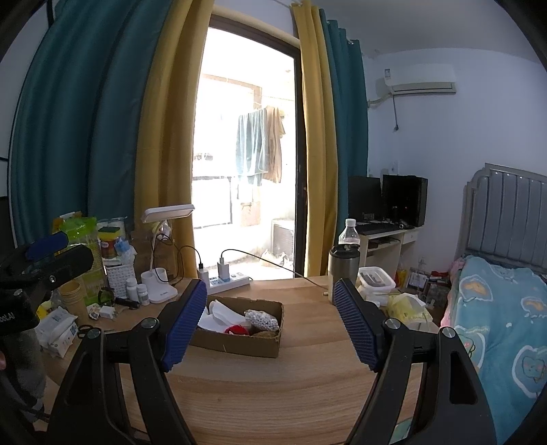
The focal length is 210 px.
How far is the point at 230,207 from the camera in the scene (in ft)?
6.76

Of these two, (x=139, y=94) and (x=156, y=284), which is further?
(x=139, y=94)

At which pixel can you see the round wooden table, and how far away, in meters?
(273, 386), 0.296 meters

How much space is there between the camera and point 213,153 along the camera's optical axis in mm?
1908

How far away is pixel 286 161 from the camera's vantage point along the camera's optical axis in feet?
6.01

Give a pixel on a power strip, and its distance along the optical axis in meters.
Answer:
[230,284], 0.665 meters

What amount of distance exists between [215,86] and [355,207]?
1.49 metres

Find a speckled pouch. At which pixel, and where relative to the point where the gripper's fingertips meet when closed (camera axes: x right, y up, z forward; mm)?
(261,318), offset (-19, -154, 269)

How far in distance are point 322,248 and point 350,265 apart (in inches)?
28.69

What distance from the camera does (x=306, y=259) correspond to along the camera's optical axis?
1.27 m

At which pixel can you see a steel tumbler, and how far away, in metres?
(342,271), 0.524 metres

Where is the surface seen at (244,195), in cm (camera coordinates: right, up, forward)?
(-24.9, 28.0, 202.0)

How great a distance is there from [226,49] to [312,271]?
5.195 feet

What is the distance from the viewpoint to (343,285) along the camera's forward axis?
4.21 inches

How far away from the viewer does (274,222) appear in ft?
6.75

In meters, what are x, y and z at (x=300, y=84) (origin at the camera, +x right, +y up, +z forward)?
(0.223, 1.029, 1.298)

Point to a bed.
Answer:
(495, 308)

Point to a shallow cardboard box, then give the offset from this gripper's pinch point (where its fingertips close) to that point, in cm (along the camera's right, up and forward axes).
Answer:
(239,340), offset (-6.1, -18.7, 23.0)

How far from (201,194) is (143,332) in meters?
2.08

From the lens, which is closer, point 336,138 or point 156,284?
point 156,284

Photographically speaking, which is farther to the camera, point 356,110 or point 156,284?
point 356,110

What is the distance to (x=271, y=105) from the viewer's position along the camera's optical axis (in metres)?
1.76

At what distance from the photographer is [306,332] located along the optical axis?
45.1 cm
